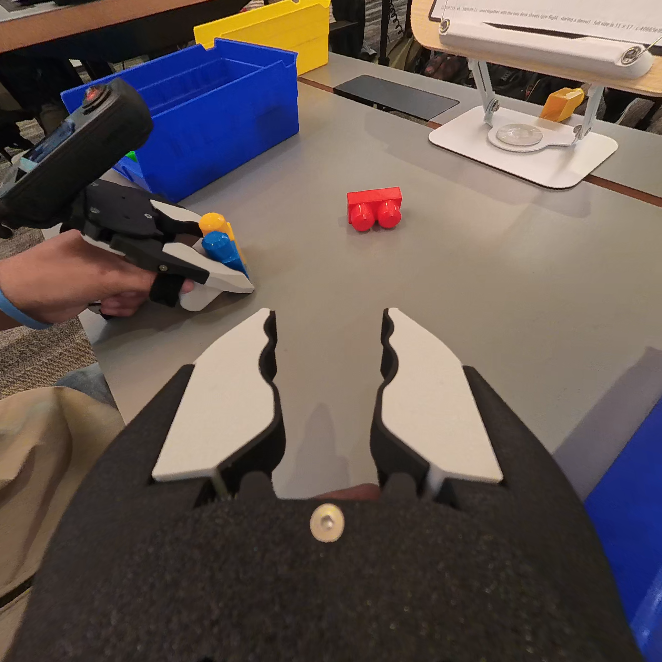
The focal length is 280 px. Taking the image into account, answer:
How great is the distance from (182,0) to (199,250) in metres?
0.654

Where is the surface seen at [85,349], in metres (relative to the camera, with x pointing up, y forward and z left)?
(-0.077, 1.183, 1.046)

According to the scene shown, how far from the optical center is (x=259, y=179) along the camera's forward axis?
0.429 meters

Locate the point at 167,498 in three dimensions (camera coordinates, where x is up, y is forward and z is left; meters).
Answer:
(-0.034, 0.056, 0.033)

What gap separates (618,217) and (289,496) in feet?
1.504

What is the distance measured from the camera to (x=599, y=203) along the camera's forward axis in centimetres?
33.7

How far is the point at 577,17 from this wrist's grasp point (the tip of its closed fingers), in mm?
390

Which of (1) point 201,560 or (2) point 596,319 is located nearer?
(1) point 201,560

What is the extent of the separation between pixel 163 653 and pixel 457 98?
73.4 cm

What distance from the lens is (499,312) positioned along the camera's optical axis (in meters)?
0.267

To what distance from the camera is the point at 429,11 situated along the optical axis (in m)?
0.344

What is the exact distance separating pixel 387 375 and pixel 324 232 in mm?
285

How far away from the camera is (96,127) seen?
173 millimetres

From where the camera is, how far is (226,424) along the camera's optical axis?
2.80 inches

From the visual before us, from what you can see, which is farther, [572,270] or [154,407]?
[572,270]

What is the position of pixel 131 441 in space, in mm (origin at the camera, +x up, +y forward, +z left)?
(-26, 67, 48)

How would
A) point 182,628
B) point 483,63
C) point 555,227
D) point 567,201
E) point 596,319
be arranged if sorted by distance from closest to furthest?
point 182,628
point 596,319
point 555,227
point 567,201
point 483,63

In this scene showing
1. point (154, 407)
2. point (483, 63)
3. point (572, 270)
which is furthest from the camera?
point (483, 63)

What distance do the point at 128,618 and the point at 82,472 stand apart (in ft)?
1.097

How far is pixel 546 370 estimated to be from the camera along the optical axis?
233 millimetres

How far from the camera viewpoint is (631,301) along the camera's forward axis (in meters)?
0.261

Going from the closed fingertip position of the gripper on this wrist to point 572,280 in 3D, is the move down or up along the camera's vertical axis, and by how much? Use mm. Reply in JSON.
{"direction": "up", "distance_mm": 42}

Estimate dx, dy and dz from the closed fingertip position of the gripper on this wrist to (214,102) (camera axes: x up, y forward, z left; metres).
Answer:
(0.292, 0.222, 0.153)

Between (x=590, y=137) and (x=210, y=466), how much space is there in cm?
62.1

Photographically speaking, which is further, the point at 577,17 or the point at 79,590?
the point at 577,17

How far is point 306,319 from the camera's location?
0.280 metres

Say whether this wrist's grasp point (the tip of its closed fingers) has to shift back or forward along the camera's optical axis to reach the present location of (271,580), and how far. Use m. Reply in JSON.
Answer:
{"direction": "back", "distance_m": 0.101}
